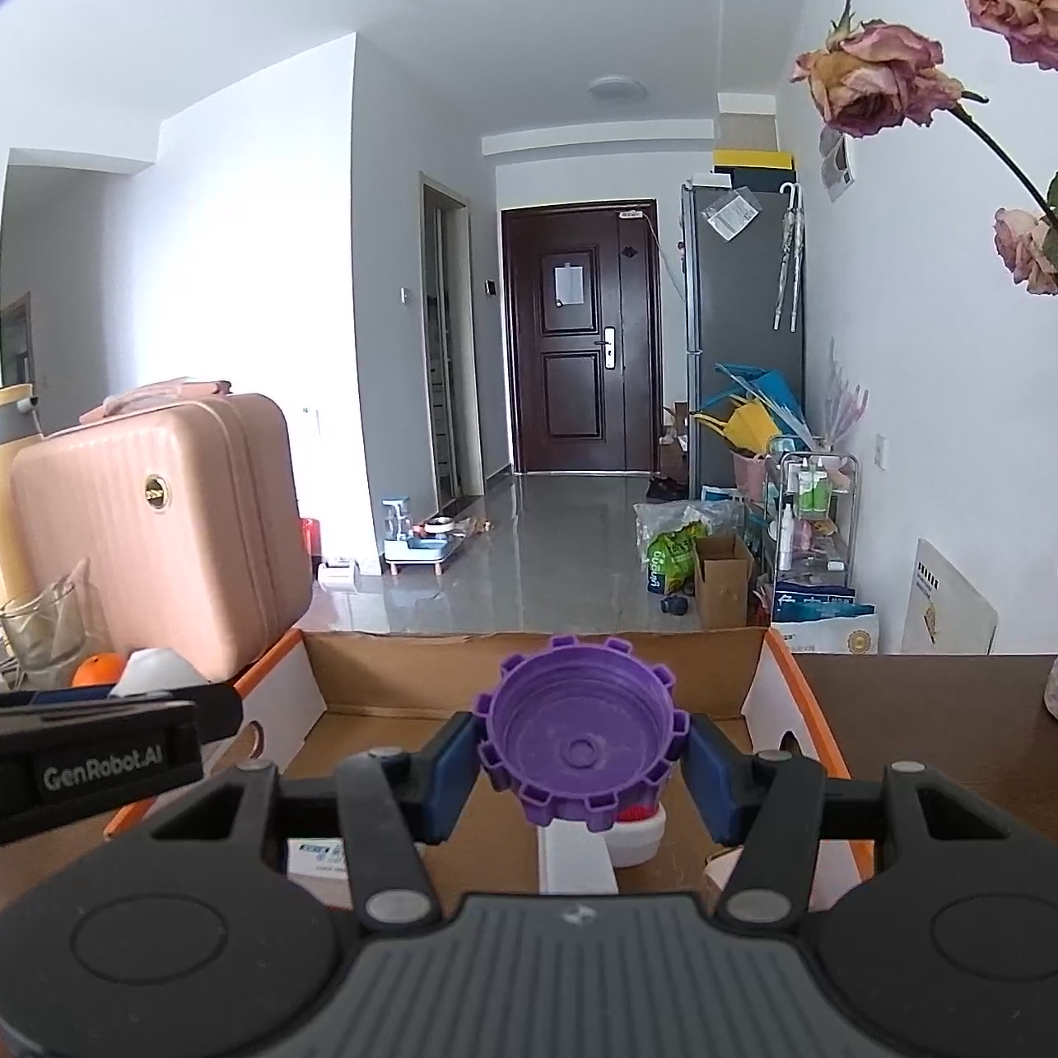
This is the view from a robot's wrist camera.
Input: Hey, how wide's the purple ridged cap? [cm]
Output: 4.6
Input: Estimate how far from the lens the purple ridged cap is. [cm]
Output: 14.5
